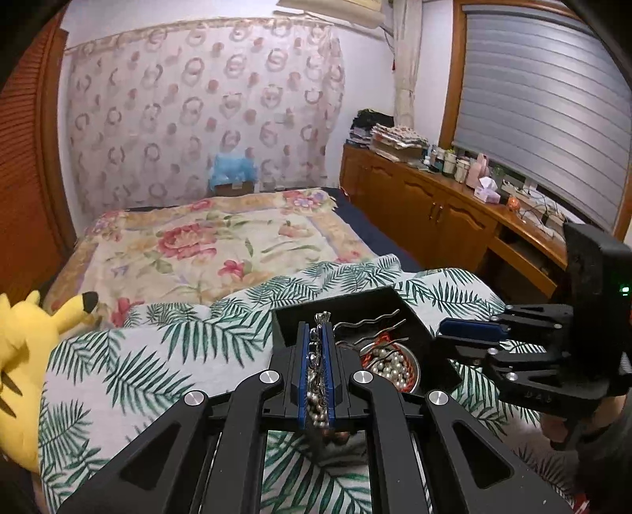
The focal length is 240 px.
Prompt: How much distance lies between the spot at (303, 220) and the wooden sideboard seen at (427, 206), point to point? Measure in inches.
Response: Best guess: 30.8 inches.

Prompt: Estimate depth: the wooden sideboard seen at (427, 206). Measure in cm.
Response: I'd estimate 134.4 centimeters.

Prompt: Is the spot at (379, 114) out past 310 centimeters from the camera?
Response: Nope.

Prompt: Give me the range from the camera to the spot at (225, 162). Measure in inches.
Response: 66.0 inches or so.

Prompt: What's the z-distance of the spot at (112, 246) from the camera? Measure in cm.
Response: I'd estimate 76.5 centimeters.

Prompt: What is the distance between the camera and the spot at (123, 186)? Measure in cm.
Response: Around 137.1 centimeters.

